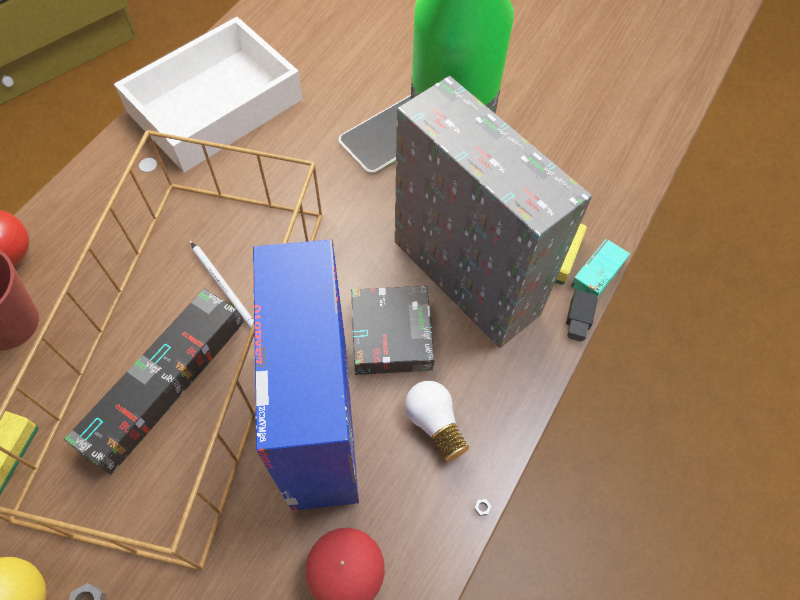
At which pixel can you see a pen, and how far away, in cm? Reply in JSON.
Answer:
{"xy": [222, 285], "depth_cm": 73.1}

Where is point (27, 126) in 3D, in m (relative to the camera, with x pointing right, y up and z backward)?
(-1.068, 0.497, -1.981)

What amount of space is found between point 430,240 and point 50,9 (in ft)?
5.421

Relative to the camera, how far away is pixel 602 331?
1.702 metres

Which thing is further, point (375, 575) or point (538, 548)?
point (538, 548)

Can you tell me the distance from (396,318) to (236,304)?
17.0 cm

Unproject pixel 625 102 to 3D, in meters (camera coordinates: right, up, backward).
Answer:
(0.286, 0.250, -0.875)

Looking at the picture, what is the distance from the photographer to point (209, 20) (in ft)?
7.220

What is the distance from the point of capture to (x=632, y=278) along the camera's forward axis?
177.5 centimetres

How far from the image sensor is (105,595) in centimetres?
59.2

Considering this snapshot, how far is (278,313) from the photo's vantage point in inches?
19.93

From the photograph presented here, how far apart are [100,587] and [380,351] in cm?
32.1

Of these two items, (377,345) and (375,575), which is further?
(377,345)

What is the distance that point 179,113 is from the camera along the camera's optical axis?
850 millimetres

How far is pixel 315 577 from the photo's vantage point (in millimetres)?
555

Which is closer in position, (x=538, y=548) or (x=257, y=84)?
(x=257, y=84)

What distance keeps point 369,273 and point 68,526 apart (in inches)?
14.65

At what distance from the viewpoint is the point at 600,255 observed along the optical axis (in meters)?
0.742
